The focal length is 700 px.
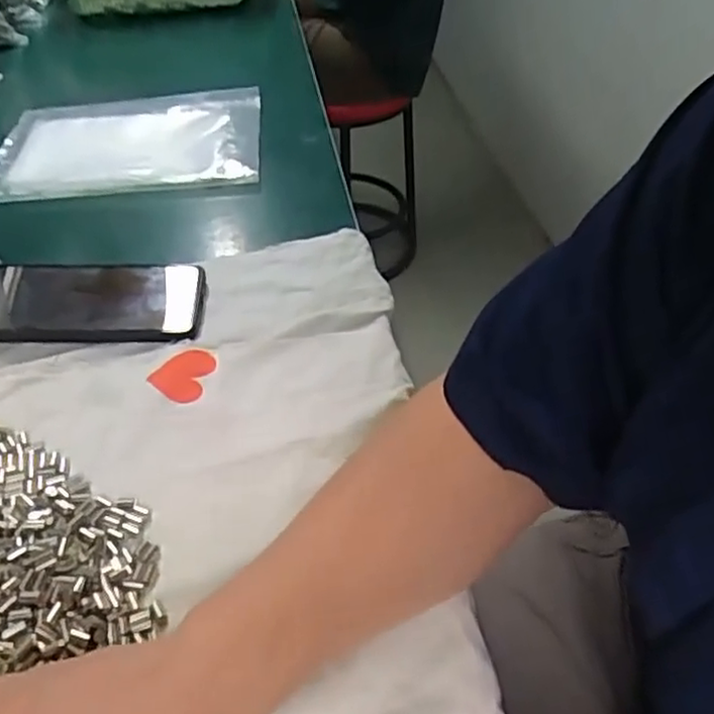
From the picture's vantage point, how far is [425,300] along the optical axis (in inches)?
76.83

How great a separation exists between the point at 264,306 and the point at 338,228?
4.38 inches

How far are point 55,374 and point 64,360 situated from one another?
0.013m

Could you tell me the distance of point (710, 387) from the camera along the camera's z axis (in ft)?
0.788

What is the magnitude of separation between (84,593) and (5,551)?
0.051 m

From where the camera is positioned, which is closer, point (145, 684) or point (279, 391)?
point (145, 684)

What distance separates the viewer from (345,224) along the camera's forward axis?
59.2 cm

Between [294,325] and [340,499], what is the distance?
190 mm

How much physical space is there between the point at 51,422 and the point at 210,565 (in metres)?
0.150

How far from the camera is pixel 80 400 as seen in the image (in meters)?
0.455

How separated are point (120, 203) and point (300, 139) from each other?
7.76 inches

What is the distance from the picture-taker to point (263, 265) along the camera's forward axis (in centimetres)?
55.5

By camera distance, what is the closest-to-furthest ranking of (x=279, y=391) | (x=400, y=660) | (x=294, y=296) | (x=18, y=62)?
1. (x=400, y=660)
2. (x=279, y=391)
3. (x=294, y=296)
4. (x=18, y=62)

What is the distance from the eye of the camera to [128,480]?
403 mm

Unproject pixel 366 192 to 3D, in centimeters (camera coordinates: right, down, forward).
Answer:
(2.5, -46.0, 195.0)

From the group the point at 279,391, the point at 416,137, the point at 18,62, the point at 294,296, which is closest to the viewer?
the point at 279,391

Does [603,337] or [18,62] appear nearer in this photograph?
[603,337]

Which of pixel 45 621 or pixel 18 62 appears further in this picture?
pixel 18 62

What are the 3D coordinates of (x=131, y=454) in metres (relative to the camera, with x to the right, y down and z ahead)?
(-0.136, 0.059, 0.418)

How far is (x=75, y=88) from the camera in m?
1.001

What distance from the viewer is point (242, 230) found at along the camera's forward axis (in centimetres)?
59.8

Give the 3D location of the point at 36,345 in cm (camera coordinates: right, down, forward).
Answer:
(-22.4, -0.8, 48.4)

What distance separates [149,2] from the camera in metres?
0.967
